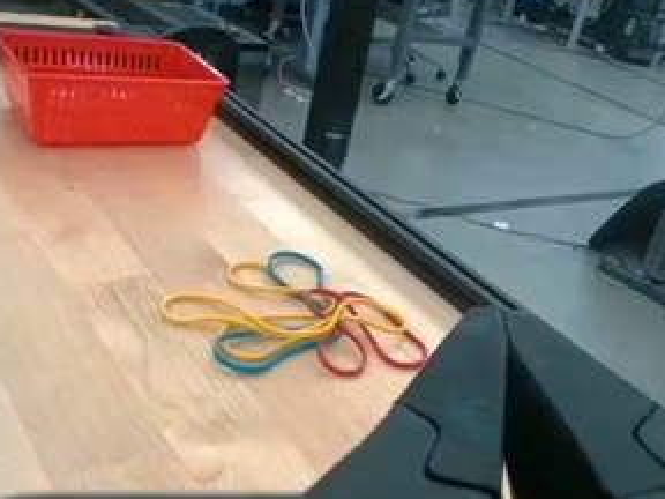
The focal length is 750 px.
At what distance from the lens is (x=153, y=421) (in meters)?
0.335

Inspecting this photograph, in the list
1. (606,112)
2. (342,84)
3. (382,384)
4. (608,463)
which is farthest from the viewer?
(606,112)

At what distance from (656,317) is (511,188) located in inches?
41.37

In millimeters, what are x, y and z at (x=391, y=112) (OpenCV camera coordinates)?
(325, -741, 3994)

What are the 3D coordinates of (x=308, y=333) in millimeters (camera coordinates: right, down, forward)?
(-11, 44, 406)

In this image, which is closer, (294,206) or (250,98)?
(294,206)

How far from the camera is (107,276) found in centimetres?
43.0

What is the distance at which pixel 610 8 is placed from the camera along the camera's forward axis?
15.412ft

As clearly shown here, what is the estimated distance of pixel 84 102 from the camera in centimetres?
55.5

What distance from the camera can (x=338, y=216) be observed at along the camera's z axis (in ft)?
1.837

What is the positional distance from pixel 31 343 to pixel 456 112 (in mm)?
4118

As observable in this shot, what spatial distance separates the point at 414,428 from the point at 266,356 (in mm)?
323

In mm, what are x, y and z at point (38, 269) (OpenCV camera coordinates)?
(-155, 10, 421)

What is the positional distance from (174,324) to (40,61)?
33.0 cm

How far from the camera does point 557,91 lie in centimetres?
468.0

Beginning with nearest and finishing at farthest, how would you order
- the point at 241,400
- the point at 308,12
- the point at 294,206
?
the point at 241,400
the point at 294,206
the point at 308,12

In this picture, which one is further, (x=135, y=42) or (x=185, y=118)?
(x=135, y=42)

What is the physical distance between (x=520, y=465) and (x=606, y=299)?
262.9 cm

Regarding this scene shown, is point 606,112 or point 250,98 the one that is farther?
point 606,112

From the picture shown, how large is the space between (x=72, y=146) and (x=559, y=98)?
4.420 meters

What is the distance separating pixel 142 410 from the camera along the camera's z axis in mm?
340

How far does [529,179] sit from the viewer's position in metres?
3.499

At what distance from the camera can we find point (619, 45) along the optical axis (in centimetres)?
470.1
